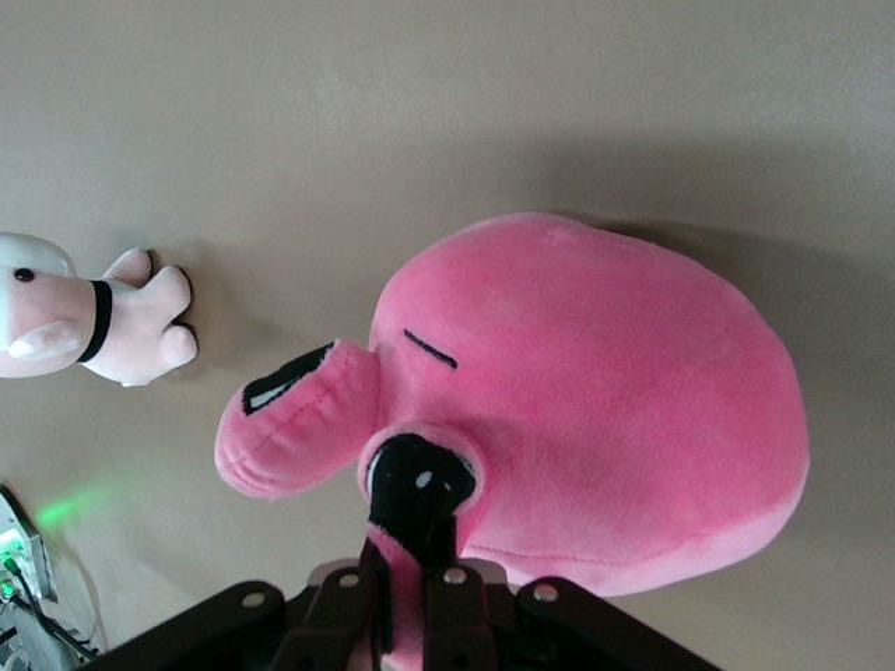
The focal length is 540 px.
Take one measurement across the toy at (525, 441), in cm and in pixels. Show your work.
Physical size ≈ 13.4 cm
Edges: (397, 272), (639, 591)
Size in pixels = √((639 − 397)² + (591 − 272)²) = 400 px
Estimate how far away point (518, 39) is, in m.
0.280
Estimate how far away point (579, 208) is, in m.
0.289
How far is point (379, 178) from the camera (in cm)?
35.0
